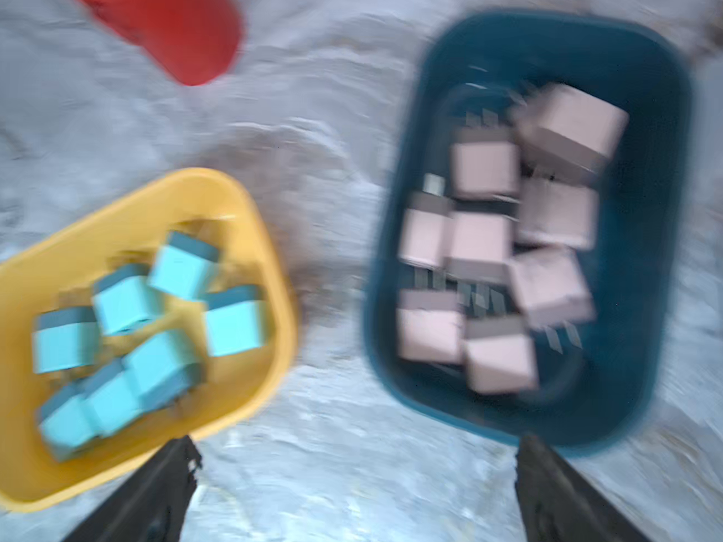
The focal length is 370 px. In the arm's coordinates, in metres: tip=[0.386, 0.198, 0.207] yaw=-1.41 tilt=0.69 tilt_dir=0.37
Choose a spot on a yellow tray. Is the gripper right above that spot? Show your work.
Yellow tray: at (21, 478)
Spot straight below the gripper: (407, 378)
Error right in the picture ≈ -0.266 m
Error up in the picture ≈ -0.064 m
Picture right, in the arm's axes = (cos(yaw), sin(yaw)) = (cos(-1.41), sin(-1.41)) = (0.160, -0.987)
Picture up, in the arm's axes = (-sin(yaw), cos(yaw)) = (0.987, 0.160)
Move = error right × picture right + error up × picture up = -0.266 × (0.160, -0.987) + (-0.064) × (0.987, 0.160) = (-0.106, 0.252) m
Target = tip + move = (0.386, 0.198) + (-0.106, 0.252) = (0.280, 0.450) m
Length of the move = √((-0.106)² + 0.252²) = 0.273 m
Lined up (within 0.02 m)? 0.273 ≥ 0.02, so no
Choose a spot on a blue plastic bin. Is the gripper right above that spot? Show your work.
Blue plastic bin: at (501, 51)
Spot straight below the gripper: (407, 378)
Error right in the picture ≈ 0.074 m
Error up in the picture ≈ 0.214 m
Picture right, in the arm's axes = (cos(yaw), sin(yaw)) = (cos(-1.41), sin(-1.41)) = (0.160, -0.987)
Picture up, in the arm's axes = (-sin(yaw), cos(yaw)) = (0.987, 0.160)
Move = error right × picture right + error up × picture up = 0.074 × (0.160, -0.987) + 0.214 × (0.987, 0.160) = (0.223, -0.039) m
Target = tip + move = (0.386, 0.198) + (0.223, -0.039) = (0.609, 0.159) m
Length of the move = √(0.223² + (-0.039)²) = 0.226 m
Lined up (within 0.02 m)? 0.226 ≥ 0.02, so no
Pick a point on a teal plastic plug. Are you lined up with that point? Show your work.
Teal plastic plug: at (184, 270)
Spot straight below the gripper: (407, 378)
Error right in the picture ≈ -0.170 m
Error up in the picture ≈ 0.074 m
Picture right, in the arm's axes = (cos(yaw), sin(yaw)) = (cos(-1.41), sin(-1.41)) = (0.160, -0.987)
Picture up, in the arm's axes = (-sin(yaw), cos(yaw)) = (0.987, 0.160)
Move = error right × picture right + error up × picture up = -0.170 × (0.160, -0.987) + 0.074 × (0.987, 0.160) = (0.046, 0.180) m
Target = tip + move = (0.386, 0.198) + (0.046, 0.180) = (0.432, 0.378) m
Length of the move = √(0.046² + 0.180²) = 0.186 m
Lined up (within 0.02 m)? 0.186 ≥ 0.02, so no
